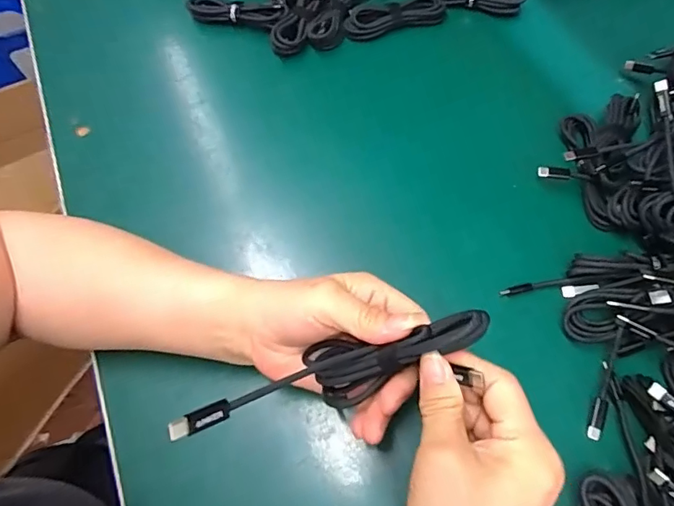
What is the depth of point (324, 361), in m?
0.235
